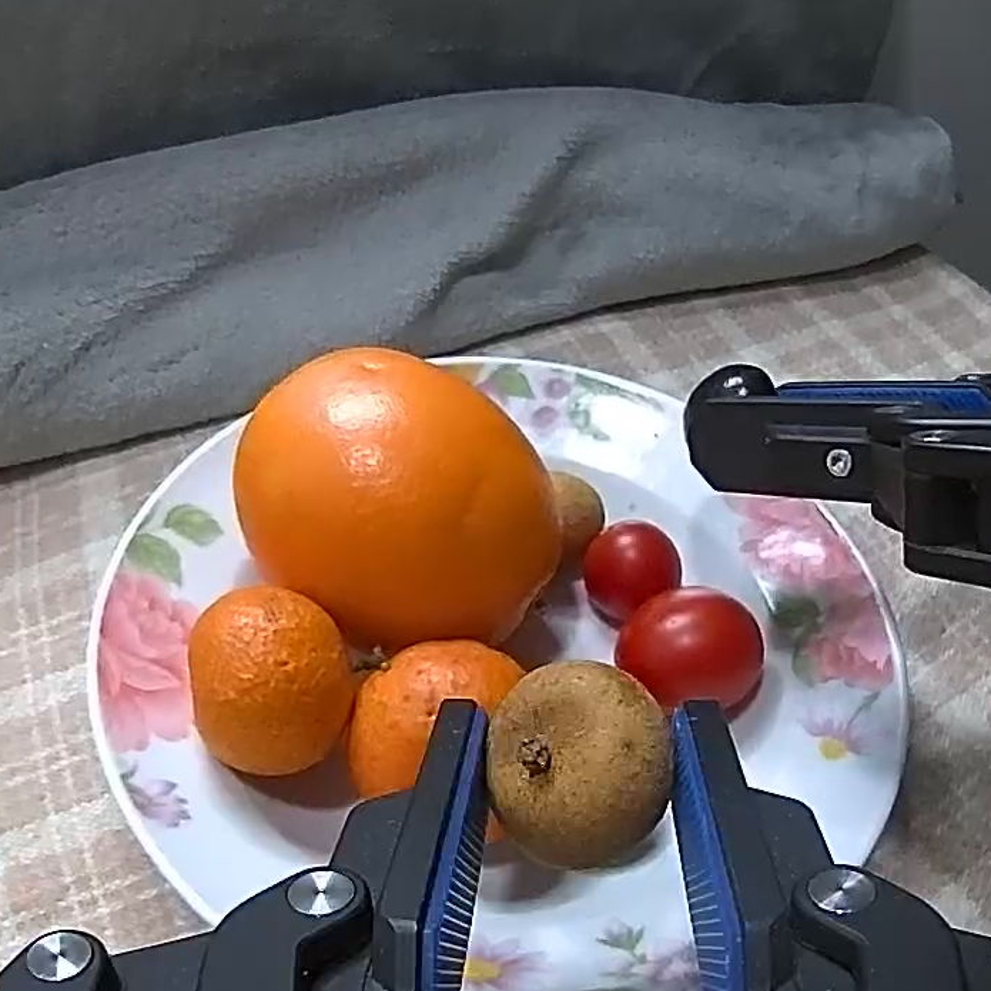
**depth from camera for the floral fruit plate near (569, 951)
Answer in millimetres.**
The floral fruit plate near (569, 951) appears at a camera distance of 142 mm.

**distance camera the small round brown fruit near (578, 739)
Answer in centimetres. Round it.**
Measured from the camera, the small round brown fruit near (578, 739) is 11 cm away.

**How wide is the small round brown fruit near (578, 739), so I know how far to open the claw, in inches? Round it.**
The real-world width of the small round brown fruit near (578, 739) is close to 1 in.

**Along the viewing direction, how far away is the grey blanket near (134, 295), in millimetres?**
The range from the camera to the grey blanket near (134, 295) is 238 mm.

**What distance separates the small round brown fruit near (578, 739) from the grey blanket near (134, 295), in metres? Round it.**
Measured point to point, the small round brown fruit near (578, 739) and the grey blanket near (134, 295) are 0.21 m apart.

